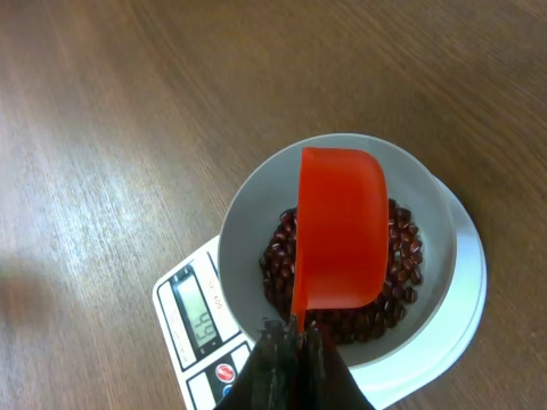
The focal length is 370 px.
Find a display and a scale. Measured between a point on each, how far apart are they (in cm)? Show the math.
Display: pixel (194, 303), depth ~ 26.9 cm
Scale: pixel (209, 345), depth ~ 25.4 cm
Gap in the image plane ~ 2.9 cm
Depth gap = 26.9 - 25.4 = 1.5 cm
Distance = sqrt(gap in the image plane**2 + depth gap**2) = sqrt(2.9**2 + 1.5**2) = 3.3 cm
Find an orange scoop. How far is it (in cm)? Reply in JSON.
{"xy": [341, 267], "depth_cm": 10.1}
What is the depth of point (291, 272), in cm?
21.4
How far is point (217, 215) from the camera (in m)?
0.31
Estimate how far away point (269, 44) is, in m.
0.37
